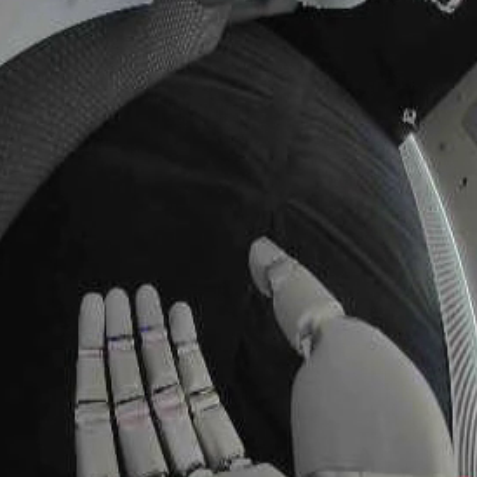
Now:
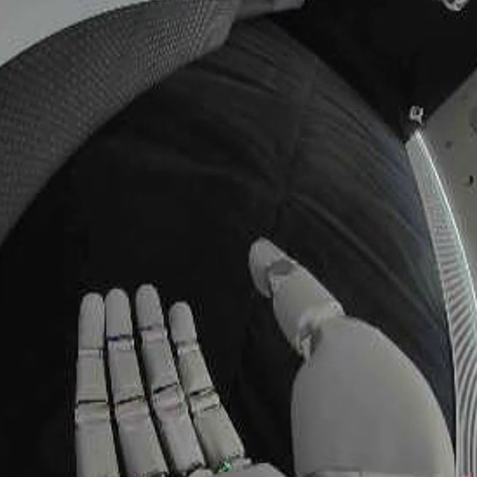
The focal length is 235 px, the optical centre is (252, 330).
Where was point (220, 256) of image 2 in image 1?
[214, 264]
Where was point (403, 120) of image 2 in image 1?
[395, 123]
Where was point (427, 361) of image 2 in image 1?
[426, 361]
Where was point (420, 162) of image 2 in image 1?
[413, 165]
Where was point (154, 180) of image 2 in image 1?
[146, 186]
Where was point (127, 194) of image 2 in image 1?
[120, 201]
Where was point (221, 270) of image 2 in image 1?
[216, 278]
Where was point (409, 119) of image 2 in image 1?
[402, 121]
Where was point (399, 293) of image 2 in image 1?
[394, 296]
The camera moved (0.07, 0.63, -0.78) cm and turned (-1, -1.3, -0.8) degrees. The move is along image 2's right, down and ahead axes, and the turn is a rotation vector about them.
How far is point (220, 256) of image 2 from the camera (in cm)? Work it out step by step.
Match in image 1: (214, 264)
Lens distortion: too large to triangulate
Depth: about 68.6 cm
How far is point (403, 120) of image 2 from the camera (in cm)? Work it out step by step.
Match in image 1: (395, 123)
Lens distortion: too large to triangulate
Depth: about 186.1 cm
